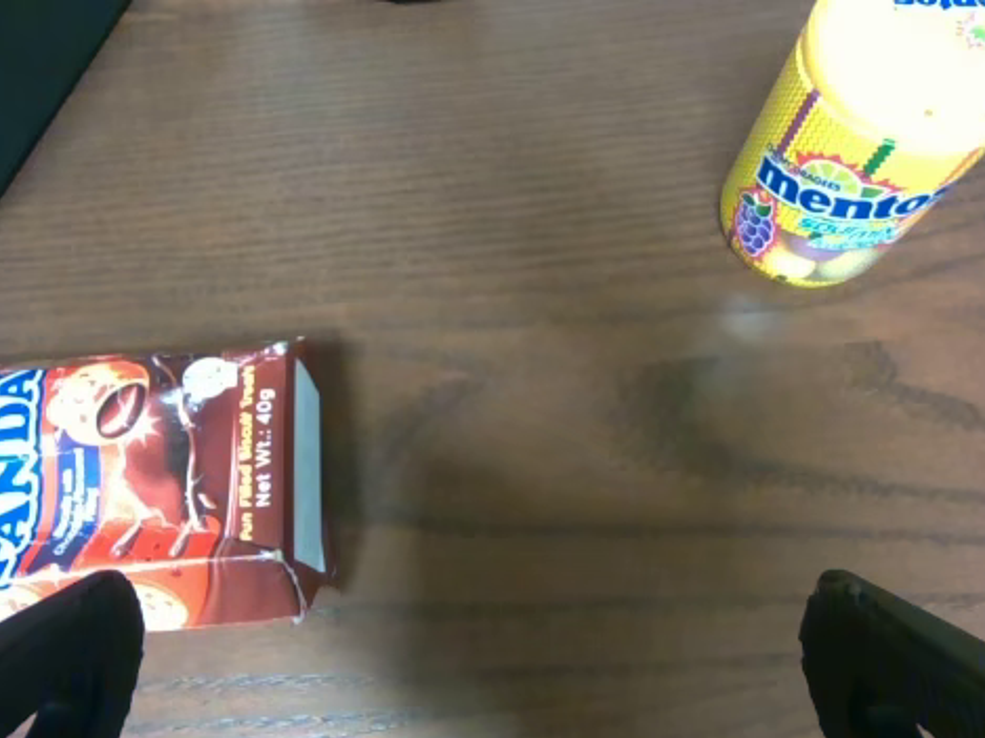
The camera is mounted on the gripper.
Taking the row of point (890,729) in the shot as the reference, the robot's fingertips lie above it.
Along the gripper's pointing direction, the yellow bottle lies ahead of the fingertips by 9.8 centimeters.
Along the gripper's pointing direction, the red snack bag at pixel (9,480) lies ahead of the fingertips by 6.6 centimeters.
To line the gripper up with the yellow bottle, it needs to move 10.2 centimeters to the right.
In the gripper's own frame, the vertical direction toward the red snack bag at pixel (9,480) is down.
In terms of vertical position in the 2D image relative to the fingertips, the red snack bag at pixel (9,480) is further up.
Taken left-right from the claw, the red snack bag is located 11.2 centimeters to the left.
